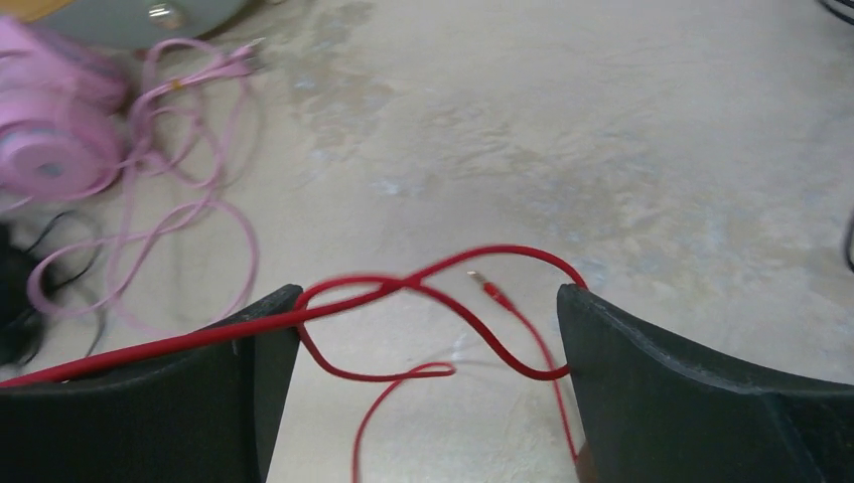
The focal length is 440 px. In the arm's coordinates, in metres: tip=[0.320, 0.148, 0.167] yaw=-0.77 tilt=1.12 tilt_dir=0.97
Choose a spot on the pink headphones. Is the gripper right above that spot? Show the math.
Pink headphones: pixel (63, 85)
Spot straight below the gripper: (507, 313)
Offset right in the image ~ -0.360 m
Offset up in the image ~ 0.196 m
Image right, in the arm's axes = (cos(yaw), sin(yaw)) = (cos(-0.77), sin(-0.77)) = (0.718, -0.696)
Image up, in the arm's axes = (-sin(yaw), cos(yaw)) = (0.696, 0.718)
Move = offset right * image right + offset up * image up = -0.360 * (0.718, -0.696) + 0.196 * (0.696, 0.718) = (-0.122, 0.391) m
Goal = tip + move = (0.320, 0.148) + (-0.122, 0.391) = (0.198, 0.539) m
Length of the move = sqrt((-0.122)**2 + 0.391**2) = 0.410 m
Lined up (within 0.02 m)? 0.410 >= 0.02, so no
